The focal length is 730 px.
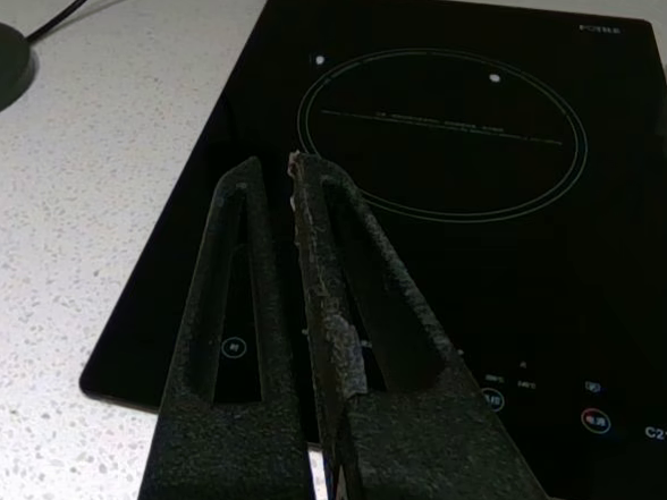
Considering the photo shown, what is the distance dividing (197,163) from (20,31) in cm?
24.5

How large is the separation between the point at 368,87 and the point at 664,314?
0.803 ft

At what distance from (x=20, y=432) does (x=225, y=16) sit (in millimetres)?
400

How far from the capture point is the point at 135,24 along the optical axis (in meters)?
0.597

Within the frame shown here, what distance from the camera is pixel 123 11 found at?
608 mm

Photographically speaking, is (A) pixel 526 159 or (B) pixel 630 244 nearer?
(B) pixel 630 244

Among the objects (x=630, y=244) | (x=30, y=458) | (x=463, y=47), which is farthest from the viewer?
(x=463, y=47)

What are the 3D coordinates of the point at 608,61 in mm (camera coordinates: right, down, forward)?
(203, -142, 572)

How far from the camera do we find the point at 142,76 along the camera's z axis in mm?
544

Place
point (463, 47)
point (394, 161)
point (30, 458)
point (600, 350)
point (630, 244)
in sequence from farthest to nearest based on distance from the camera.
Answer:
point (463, 47) → point (394, 161) → point (630, 244) → point (600, 350) → point (30, 458)

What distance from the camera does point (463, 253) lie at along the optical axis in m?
0.429

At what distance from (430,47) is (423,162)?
14.1cm

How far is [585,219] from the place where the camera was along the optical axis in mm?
453

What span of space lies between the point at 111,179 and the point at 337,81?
18.5 centimetres

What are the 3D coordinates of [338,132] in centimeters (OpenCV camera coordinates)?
(0.2, -8.1, 50.0)

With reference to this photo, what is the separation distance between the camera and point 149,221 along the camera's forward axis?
43.8cm

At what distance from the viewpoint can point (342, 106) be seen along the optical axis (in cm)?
52.0

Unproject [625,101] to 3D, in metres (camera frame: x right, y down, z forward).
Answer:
(0.202, -0.105, 0.538)

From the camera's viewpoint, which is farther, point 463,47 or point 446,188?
point 463,47

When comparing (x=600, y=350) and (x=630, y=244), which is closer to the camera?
(x=600, y=350)

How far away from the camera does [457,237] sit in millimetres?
437

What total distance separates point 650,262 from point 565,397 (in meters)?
0.112

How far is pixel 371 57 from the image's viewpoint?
56.3 cm
